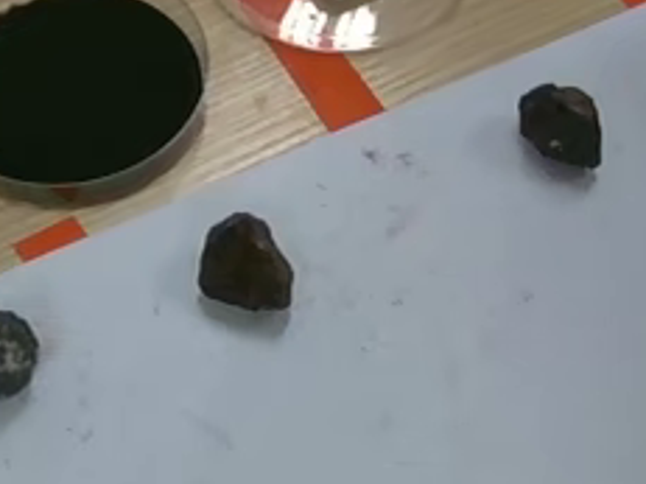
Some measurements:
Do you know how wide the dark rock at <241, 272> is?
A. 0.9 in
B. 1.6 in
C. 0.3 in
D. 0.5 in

A. 0.9 in

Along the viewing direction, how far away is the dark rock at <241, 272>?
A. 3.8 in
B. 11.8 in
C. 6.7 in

B. 11.8 in

